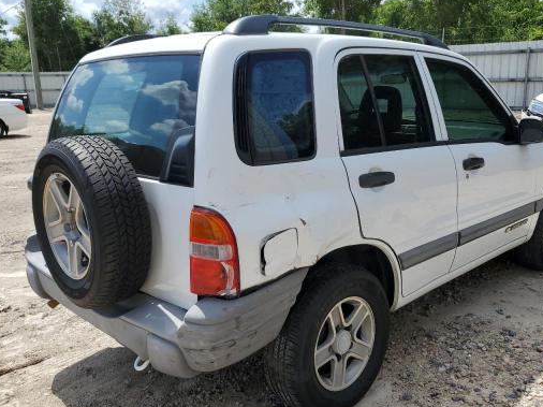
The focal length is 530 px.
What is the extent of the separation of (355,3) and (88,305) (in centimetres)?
2608

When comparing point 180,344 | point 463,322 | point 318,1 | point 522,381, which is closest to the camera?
point 180,344

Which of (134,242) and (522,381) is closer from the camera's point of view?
(134,242)

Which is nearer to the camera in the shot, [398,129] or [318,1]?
[398,129]

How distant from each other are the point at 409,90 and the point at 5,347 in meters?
3.01

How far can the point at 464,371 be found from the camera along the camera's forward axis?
9.75 feet

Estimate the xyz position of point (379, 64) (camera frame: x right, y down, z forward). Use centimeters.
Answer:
(59, -75, 285)

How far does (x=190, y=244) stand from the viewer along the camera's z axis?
2.17 m

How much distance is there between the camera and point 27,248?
3168mm

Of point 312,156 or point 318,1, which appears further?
point 318,1

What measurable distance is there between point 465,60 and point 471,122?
44 cm

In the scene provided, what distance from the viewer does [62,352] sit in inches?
134

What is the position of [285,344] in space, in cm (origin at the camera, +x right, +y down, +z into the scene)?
(7, 63, 235)

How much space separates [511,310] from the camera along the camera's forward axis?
12.1ft

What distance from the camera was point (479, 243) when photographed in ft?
11.2

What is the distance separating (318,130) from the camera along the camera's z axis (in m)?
2.44

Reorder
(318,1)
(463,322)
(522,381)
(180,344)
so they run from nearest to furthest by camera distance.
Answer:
(180,344), (522,381), (463,322), (318,1)

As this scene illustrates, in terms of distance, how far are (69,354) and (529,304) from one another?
320 cm

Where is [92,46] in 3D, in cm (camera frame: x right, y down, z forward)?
(-1538, -1352, 4648)

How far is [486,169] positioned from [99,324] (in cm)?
249

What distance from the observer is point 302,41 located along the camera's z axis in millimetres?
2471

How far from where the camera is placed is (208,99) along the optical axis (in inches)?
84.9

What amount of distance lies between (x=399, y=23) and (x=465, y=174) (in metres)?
35.3
